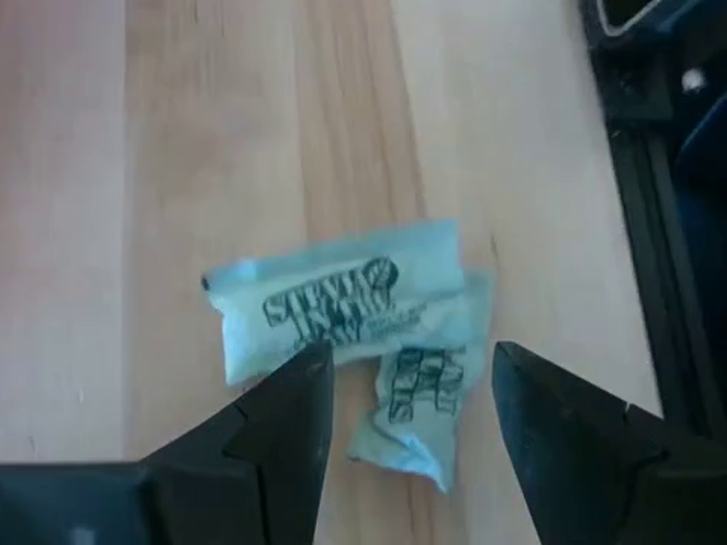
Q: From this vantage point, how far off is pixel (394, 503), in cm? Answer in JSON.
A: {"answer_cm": 12.0}
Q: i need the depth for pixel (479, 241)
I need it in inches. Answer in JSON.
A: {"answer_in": 5.6}
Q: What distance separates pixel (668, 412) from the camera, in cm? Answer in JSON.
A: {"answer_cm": 14.3}
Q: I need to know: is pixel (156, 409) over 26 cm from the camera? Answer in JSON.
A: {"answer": false}
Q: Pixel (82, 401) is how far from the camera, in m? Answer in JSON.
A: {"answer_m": 0.109}
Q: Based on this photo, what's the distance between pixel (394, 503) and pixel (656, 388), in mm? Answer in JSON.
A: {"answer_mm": 87}
